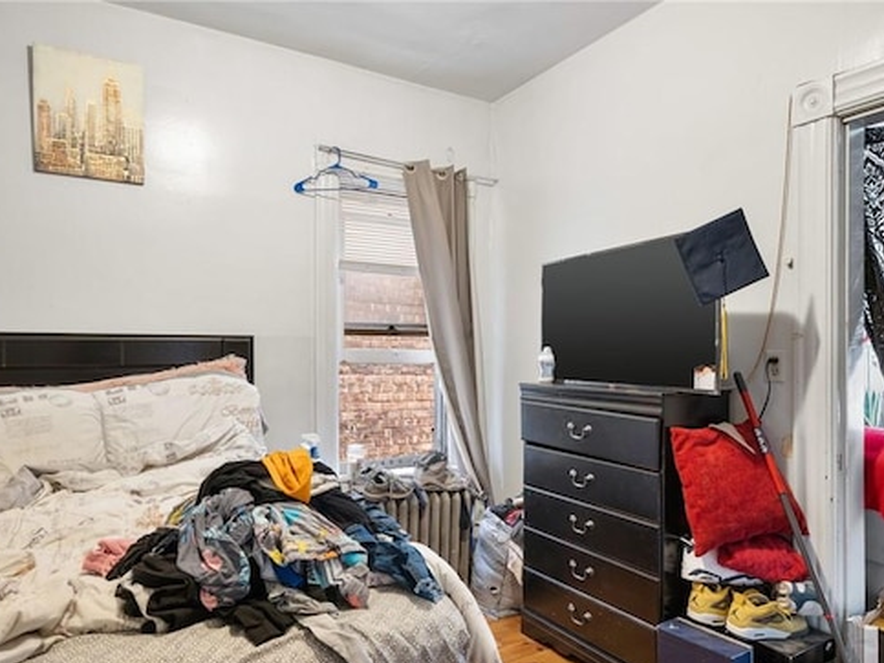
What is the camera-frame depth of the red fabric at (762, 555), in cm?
201.0
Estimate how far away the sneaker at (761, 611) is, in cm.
198.5
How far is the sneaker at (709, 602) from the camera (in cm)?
206.2
